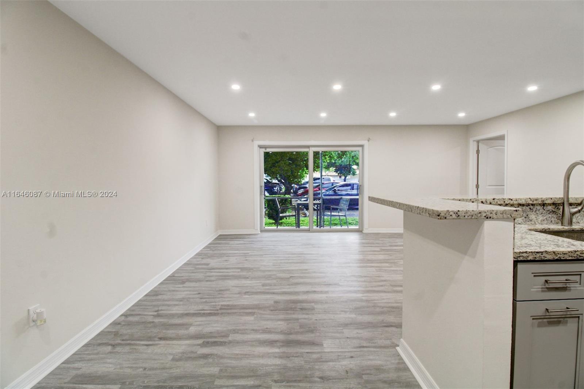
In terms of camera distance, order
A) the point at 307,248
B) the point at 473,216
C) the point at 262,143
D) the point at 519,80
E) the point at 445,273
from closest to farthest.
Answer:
the point at 473,216 → the point at 445,273 → the point at 519,80 → the point at 307,248 → the point at 262,143

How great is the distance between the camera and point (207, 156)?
525 cm

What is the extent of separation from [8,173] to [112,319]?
1442 mm

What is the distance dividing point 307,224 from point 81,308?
464cm

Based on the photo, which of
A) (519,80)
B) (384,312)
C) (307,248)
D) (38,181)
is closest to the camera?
(38,181)

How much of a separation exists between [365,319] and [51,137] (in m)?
2.67

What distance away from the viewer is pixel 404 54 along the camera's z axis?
2592 mm

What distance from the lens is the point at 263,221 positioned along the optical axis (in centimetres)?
626

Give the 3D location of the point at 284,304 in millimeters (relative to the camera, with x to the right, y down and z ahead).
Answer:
(-75, 1048, 2617)

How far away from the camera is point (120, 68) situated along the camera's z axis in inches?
101

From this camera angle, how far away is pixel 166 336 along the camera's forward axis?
2100mm

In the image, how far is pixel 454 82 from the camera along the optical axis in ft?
10.9

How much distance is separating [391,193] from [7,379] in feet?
20.0

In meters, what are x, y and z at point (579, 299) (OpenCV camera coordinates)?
(1.17, 0.43, 1.12)

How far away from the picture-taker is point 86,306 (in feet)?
6.85

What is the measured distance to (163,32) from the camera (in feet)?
7.13

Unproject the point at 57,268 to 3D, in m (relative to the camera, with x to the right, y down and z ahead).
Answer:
(-1.57, 0.50, 1.84)

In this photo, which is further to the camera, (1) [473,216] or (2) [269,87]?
(2) [269,87]

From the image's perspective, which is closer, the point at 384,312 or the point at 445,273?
the point at 445,273

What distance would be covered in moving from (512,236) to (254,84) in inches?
119

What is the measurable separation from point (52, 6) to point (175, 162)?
2107 mm

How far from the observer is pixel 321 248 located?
4750 mm

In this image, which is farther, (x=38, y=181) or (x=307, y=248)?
(x=307, y=248)
